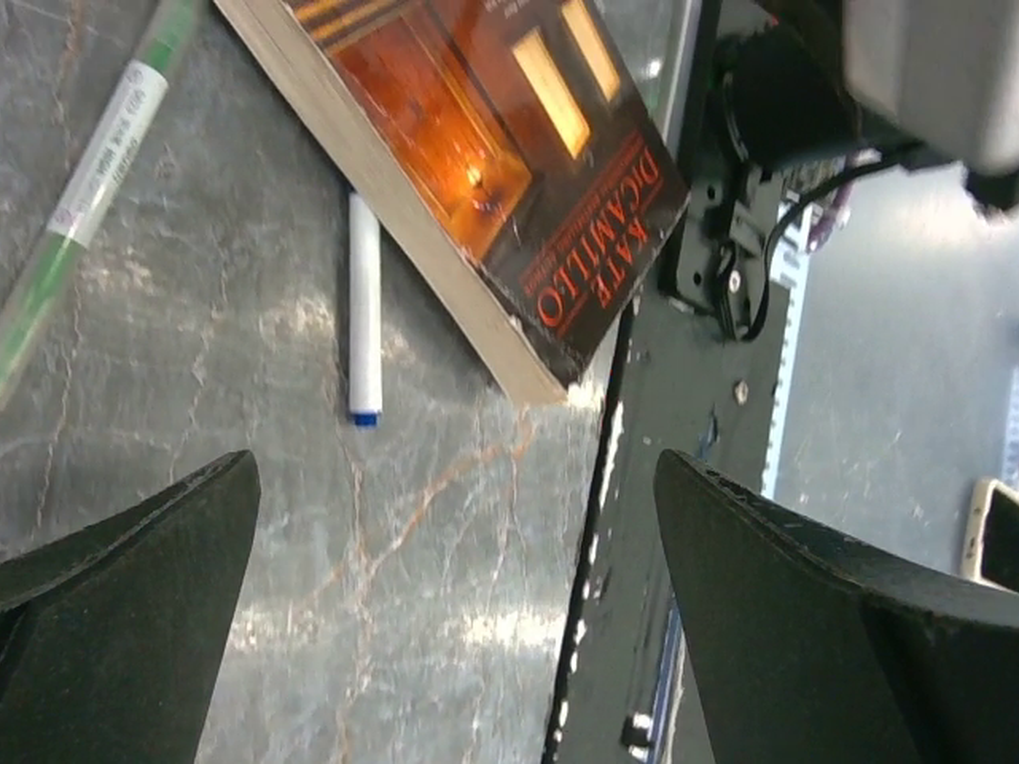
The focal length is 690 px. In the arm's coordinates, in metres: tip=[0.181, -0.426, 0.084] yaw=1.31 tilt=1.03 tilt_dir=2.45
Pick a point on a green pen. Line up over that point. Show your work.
Green pen: at (132, 107)
Where the gripper would land: (318, 447)
Error right in the image ~ -0.055 m
Error up in the image ~ 0.088 m
Image right, in the arm's axes = (cos(yaw), sin(yaw)) = (cos(1.31), sin(1.31)) = (0.258, 0.966)
Image up, in the arm's axes = (-sin(yaw), cos(yaw)) = (-0.966, 0.258)
Move = error right * image right + error up * image up = -0.055 * (0.258, 0.966) + 0.088 * (-0.966, 0.258) = (-0.099, -0.030) m
New position = tip + move = (0.181, -0.426) + (-0.099, -0.030) = (0.082, -0.456) m
Distance to move = sqrt((-0.099)**2 + (-0.030)**2) = 0.103 m
Lined up to begin with (within 0.02 m)? 0.103 >= 0.02, so no
